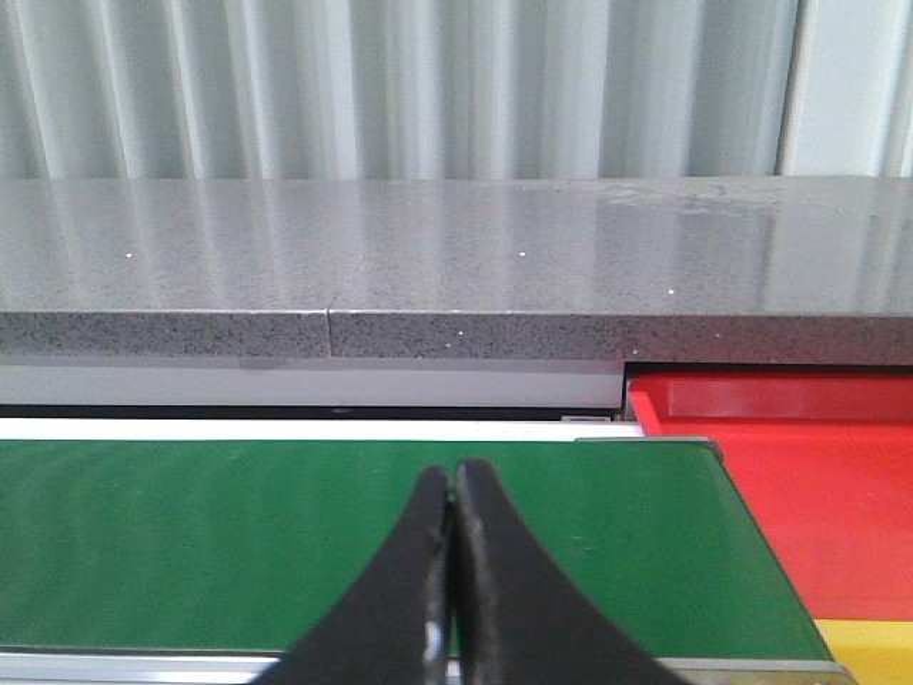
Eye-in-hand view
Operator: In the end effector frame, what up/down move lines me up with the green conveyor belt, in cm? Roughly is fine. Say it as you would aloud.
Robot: Thirteen centimetres down.
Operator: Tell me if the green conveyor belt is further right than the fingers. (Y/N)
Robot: N.
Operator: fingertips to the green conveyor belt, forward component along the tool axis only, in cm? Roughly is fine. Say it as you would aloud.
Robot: Sixteen centimetres.
